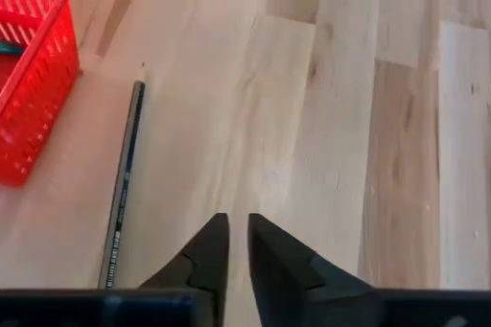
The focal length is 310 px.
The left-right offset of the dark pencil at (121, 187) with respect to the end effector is 6 centimetres to the left.
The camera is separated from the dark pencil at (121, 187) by 18 centimetres.
